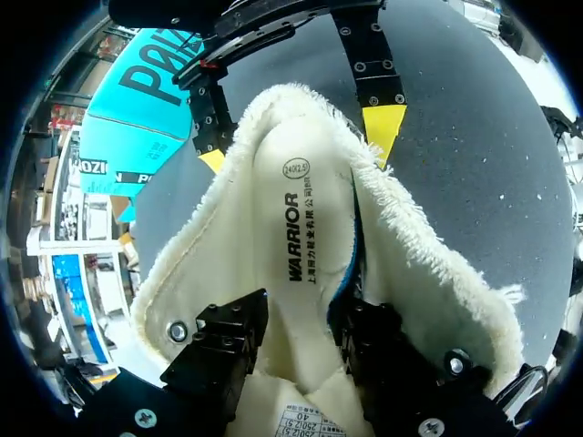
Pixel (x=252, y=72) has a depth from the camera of 16.0 cm.
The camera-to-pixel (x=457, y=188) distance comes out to 8.4 cm.
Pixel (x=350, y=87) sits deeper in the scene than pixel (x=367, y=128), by 4.5 cm.
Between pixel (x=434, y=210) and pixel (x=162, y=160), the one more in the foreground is pixel (x=434, y=210).
